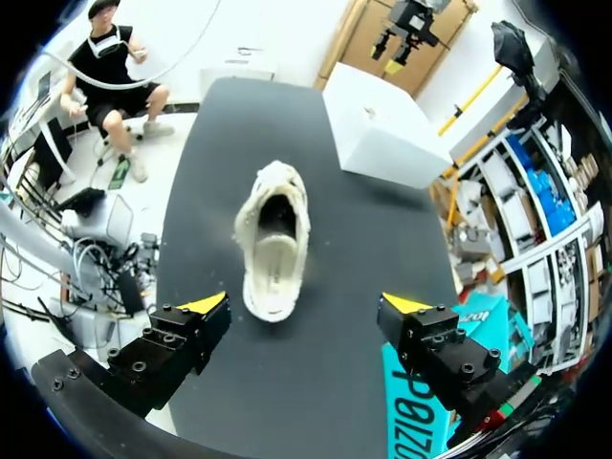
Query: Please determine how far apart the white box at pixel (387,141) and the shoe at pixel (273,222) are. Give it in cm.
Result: The distance is about 29.2 cm.
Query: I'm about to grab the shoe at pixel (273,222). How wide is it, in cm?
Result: Best guess: 9.1 cm.
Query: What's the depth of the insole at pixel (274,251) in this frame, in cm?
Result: Roughly 27.5 cm from the viewpoint.
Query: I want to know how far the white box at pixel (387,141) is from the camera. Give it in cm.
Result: I'd estimate 37.3 cm.
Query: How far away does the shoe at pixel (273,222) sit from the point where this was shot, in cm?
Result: About 27.9 cm.
